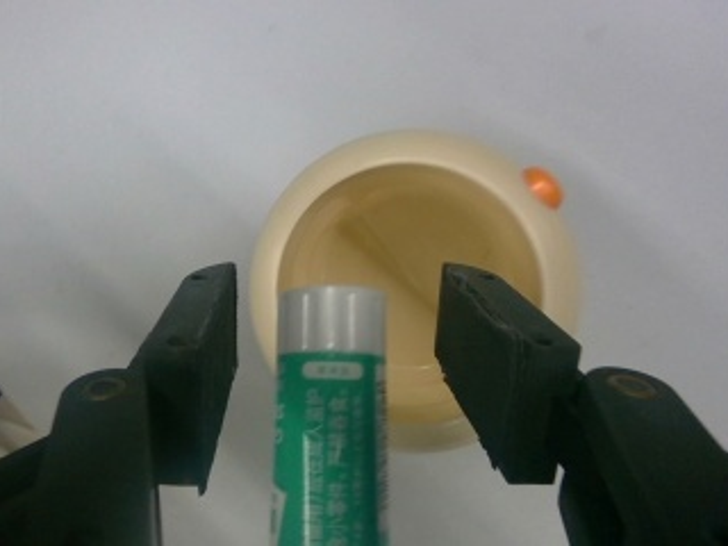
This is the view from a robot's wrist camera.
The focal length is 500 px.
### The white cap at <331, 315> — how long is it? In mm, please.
20 millimetres.

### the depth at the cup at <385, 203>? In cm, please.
24.2 centimetres.

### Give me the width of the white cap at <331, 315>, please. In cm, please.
1.1 centimetres.

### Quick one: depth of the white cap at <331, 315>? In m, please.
0.089 metres.

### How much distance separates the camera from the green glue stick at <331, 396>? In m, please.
0.086 metres.

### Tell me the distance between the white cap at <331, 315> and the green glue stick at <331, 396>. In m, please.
0.014 metres.

